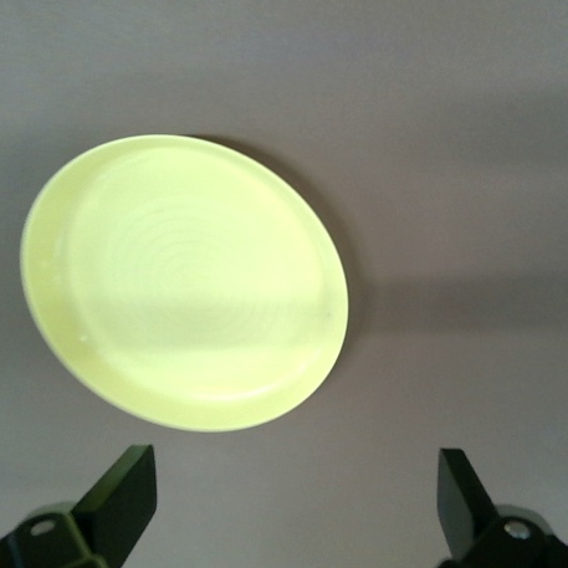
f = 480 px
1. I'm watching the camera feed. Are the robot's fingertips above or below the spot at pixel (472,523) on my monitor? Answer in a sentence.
In the camera image, the robot's fingertips are above the spot at pixel (472,523).
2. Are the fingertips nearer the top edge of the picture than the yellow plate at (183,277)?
No.
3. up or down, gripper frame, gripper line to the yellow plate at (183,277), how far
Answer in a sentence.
The up/down move of the end effector in its own frame that lines it up with the yellow plate is 2.0 inches up.
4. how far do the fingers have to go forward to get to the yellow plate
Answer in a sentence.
The approach depth from the fingertips to the yellow plate is about 5.0 inches.
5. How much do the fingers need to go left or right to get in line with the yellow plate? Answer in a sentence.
Measured sideways from the fingers, the position of the yellow plate is 3.0 inches left.
